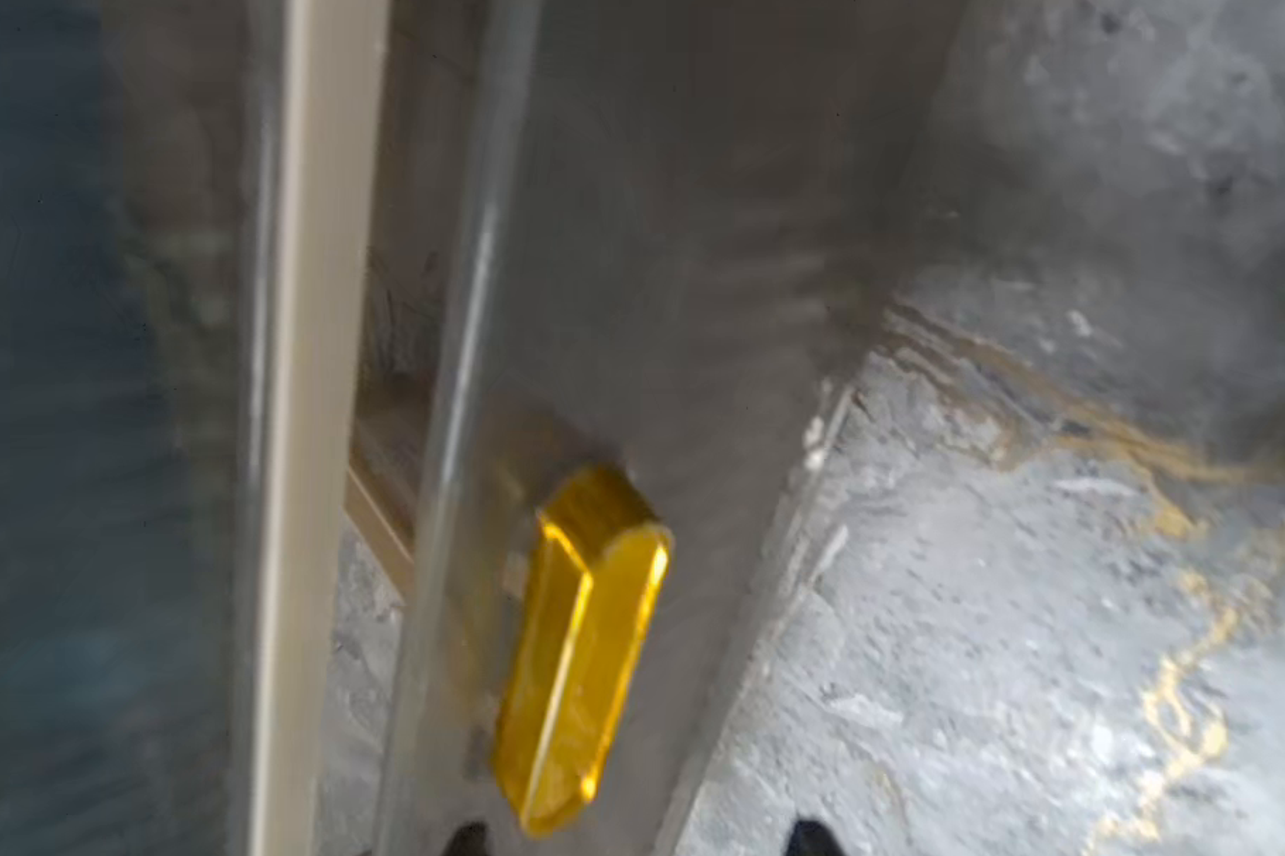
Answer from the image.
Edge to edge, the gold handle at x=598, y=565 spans 0.5 in.
